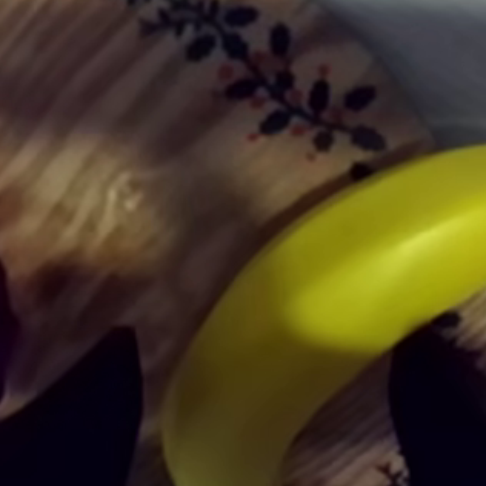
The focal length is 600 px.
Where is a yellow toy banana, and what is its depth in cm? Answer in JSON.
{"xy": [411, 240], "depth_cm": 12.0}
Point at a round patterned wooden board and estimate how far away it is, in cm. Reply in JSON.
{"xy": [126, 89], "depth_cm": 14.9}
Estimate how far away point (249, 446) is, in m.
0.142
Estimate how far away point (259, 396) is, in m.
0.135
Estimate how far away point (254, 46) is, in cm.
14.3
